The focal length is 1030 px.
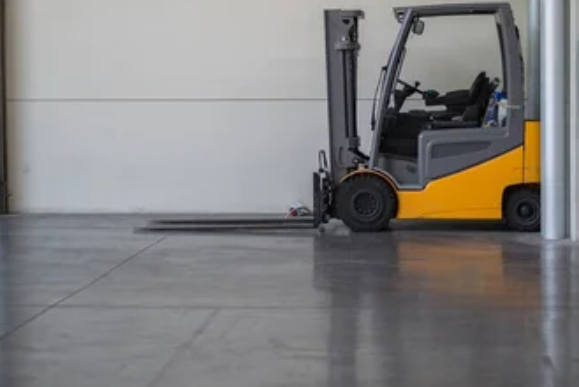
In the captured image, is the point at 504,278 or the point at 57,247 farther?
the point at 57,247

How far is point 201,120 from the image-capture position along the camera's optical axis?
12505mm

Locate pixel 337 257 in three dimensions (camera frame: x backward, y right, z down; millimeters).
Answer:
(-8918, 410, 551)

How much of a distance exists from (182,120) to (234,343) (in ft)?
23.0

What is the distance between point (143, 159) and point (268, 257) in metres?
4.10

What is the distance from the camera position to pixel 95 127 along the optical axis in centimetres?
1268

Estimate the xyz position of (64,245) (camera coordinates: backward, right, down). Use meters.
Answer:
(-10.04, -2.13, 0.49)

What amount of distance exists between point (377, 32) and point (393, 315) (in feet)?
20.3

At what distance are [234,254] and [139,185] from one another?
3.77 metres

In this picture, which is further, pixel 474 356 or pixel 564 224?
pixel 564 224

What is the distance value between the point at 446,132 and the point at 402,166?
24.1 inches

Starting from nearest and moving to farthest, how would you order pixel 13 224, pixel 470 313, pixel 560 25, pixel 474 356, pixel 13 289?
pixel 474 356 → pixel 470 313 → pixel 13 289 → pixel 560 25 → pixel 13 224

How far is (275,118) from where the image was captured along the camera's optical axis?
1238 centimetres

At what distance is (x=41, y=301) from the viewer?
7.18m

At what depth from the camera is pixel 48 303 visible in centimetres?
710

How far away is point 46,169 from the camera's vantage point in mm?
12827

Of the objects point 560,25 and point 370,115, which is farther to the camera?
point 370,115

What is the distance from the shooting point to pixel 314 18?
12200 millimetres

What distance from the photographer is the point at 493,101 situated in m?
10.2

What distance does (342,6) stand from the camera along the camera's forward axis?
12.2 meters

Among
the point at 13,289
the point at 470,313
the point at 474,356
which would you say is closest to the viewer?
the point at 474,356

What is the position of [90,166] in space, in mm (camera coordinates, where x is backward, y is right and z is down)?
(-12741, -2403, -336)

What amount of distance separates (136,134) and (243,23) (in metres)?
1.87
